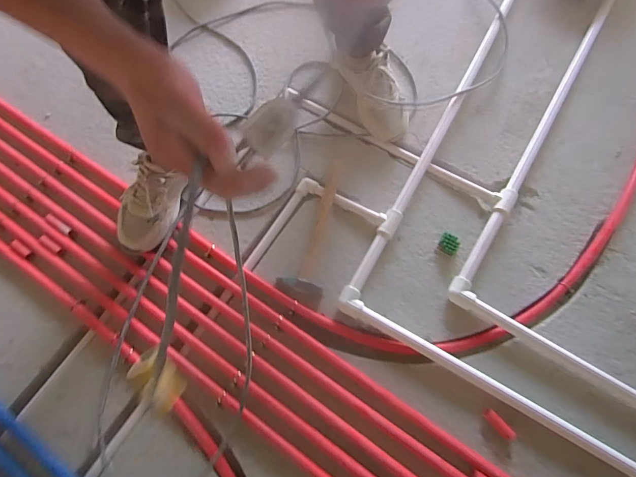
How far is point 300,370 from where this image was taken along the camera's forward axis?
70.4cm

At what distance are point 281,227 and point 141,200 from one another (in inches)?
11.60

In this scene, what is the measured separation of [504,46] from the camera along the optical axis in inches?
37.27

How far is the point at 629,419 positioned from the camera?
2.213ft

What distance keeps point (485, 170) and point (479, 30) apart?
0.432m

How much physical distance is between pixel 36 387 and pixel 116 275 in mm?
253

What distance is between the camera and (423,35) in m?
0.985

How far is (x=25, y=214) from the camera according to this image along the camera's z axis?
0.810m

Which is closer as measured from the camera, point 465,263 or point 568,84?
point 465,263

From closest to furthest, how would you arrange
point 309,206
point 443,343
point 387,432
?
point 387,432
point 443,343
point 309,206

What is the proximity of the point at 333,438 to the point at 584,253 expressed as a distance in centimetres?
64.2

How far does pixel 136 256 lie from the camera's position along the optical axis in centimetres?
78.5

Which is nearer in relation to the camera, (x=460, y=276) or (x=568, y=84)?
(x=460, y=276)

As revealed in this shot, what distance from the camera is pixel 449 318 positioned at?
2.442ft

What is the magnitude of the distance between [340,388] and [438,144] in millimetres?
574

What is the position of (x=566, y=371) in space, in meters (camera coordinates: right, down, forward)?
(0.467, 0.250, 0.702)

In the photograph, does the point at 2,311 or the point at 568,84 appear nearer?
the point at 2,311

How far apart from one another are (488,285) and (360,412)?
35.6 cm

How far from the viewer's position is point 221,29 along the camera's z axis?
0.981 meters

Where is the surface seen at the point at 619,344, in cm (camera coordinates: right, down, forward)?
(57.9, 20.1, 71.4)

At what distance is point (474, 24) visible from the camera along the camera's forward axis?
99.1cm

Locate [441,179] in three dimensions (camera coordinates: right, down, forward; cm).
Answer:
(28.9, -14.0, 84.9)

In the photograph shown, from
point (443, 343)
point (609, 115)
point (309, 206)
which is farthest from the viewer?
point (609, 115)
